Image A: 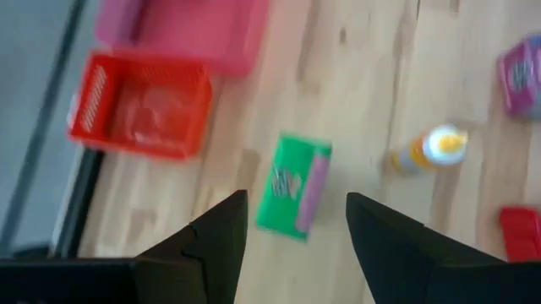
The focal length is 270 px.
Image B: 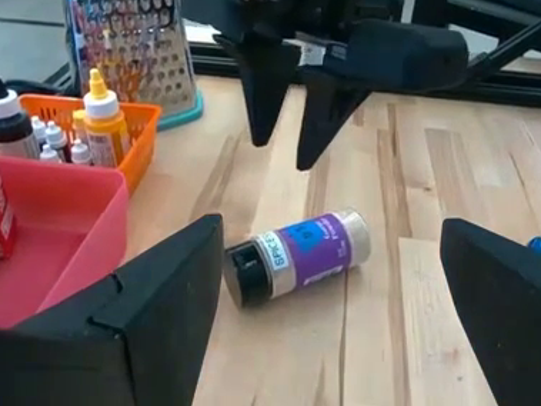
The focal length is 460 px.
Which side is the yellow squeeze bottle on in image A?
right
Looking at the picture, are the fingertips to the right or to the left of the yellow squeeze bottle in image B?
right
